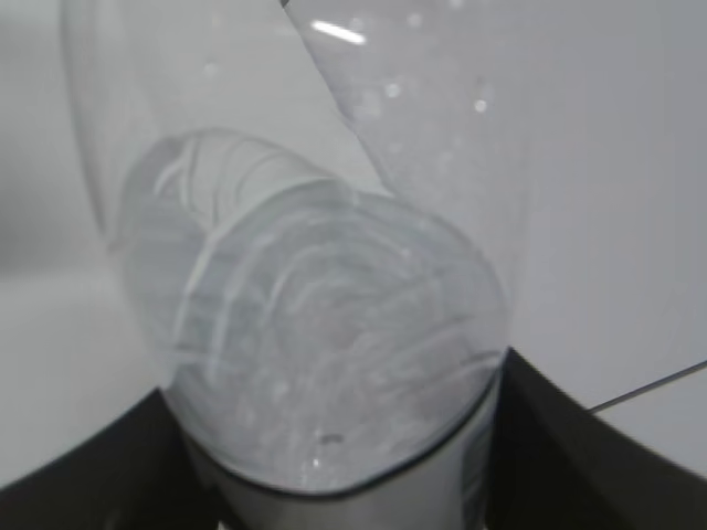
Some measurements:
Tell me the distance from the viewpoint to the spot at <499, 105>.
Approx. 14 inches.
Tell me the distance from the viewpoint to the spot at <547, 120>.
Approx. 14 inches.
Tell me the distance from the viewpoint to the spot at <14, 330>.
Approx. 7 inches.
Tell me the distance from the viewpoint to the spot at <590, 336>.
Approx. 14 inches.
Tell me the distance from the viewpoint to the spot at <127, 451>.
Approx. 3 inches.
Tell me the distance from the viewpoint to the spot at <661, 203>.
Approx. 13 inches.
